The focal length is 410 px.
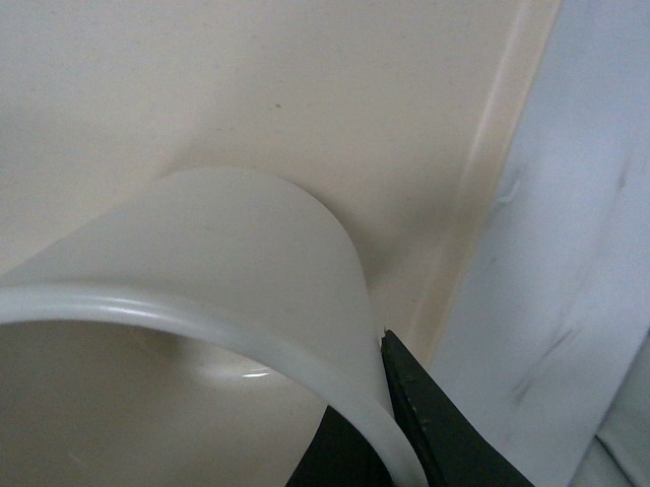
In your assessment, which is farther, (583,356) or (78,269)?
(583,356)

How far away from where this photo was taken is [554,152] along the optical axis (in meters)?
0.173

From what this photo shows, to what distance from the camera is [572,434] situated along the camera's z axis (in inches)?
9.12

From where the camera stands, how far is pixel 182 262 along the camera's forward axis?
0.228 feet

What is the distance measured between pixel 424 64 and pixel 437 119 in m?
0.021

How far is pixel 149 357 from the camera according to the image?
0.478 feet

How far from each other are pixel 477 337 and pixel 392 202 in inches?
3.28

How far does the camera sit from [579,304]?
202mm

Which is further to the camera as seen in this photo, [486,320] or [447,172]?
[486,320]

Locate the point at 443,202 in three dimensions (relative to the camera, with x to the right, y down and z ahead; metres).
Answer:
(0.049, -0.019, 0.168)

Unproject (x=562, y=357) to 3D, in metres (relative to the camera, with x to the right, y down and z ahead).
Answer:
(0.125, 0.058, 0.211)

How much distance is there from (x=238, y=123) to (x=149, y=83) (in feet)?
0.102

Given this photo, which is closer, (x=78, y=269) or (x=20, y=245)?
(x=78, y=269)

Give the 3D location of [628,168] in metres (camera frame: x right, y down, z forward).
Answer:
(0.138, -0.036, 0.183)

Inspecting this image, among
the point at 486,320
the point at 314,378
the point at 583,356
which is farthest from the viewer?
the point at 583,356

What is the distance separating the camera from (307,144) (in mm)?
150

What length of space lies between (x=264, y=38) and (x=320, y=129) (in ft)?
0.118

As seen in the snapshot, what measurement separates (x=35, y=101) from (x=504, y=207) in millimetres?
180

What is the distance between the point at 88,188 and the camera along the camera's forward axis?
0.140m

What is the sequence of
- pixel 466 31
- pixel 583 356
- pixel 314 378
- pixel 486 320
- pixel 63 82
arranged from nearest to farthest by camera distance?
pixel 314 378
pixel 63 82
pixel 466 31
pixel 486 320
pixel 583 356

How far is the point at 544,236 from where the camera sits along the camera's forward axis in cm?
18.5

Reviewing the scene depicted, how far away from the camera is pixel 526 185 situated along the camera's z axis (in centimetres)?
17.5

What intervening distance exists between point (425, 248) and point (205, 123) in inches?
3.94
